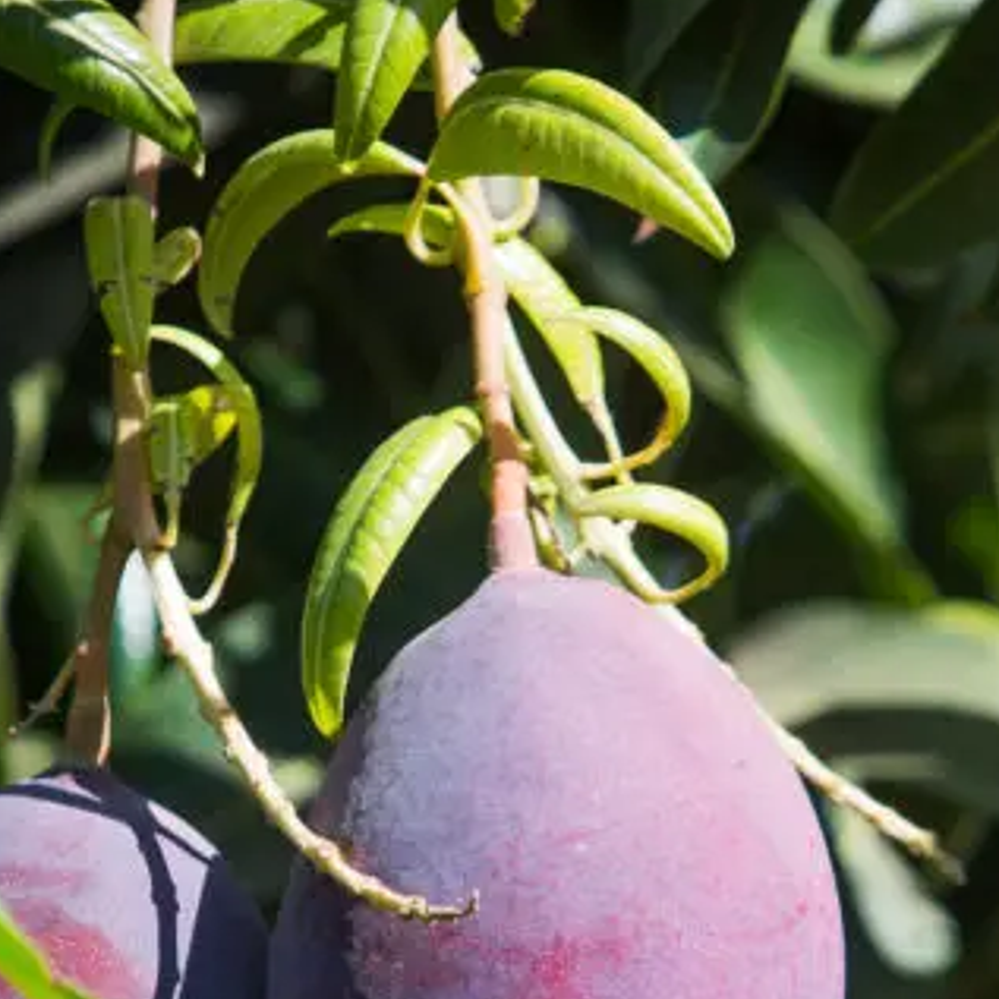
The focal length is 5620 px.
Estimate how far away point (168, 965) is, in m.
0.811
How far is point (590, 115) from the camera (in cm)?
80.7
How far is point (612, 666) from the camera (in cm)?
79.3
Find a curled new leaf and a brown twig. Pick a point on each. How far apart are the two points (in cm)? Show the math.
Curled new leaf: pixel (373, 546), depth ≈ 80.1 cm
Brown twig: pixel (490, 341), depth ≈ 81.7 cm
Difference in the image plane ≈ 3.5 cm
Depth difference = 81.7 − 80.1 = 1.6 cm
Total distance = √(difference in the image plane² + depth difference²) = √(3.5² + 1.6²) = 3.8 cm
